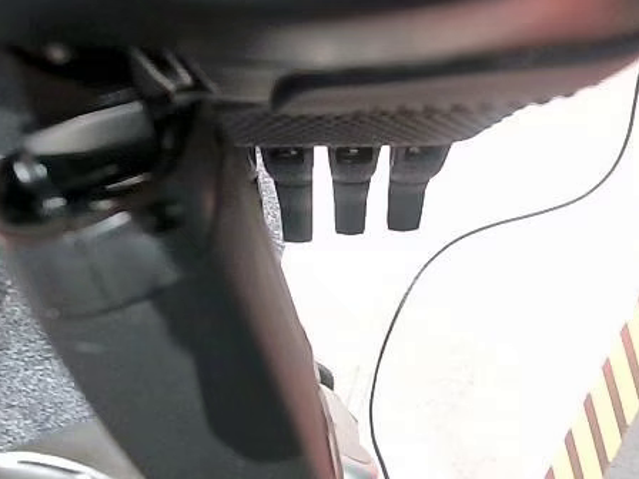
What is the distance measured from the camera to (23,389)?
0.576 m

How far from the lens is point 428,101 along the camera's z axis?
6.3 cm

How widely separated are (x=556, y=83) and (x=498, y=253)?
0.744 meters

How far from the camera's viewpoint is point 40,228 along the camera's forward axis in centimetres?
5.1

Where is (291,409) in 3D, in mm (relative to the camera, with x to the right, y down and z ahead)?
(-5, 29, 72)

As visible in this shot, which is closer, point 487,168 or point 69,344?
point 69,344

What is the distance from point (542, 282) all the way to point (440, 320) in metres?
0.195

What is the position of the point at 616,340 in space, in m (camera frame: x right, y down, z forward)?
(0.504, 0.171, 0.731)

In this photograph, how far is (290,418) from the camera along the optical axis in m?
0.072

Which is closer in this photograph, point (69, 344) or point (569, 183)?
point (69, 344)

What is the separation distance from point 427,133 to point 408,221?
7.6 cm

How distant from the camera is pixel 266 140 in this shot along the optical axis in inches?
3.23

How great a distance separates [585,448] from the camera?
68.6 cm

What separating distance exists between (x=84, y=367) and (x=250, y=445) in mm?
29

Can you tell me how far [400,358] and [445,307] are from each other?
11.6cm

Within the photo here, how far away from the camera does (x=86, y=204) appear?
2.19 inches

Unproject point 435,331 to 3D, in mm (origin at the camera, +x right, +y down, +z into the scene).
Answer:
(193, 153, 709)

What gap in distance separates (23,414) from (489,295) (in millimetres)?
727

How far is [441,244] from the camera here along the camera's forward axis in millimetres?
740

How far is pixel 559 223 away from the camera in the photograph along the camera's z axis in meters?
0.768

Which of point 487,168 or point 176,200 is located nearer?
point 176,200
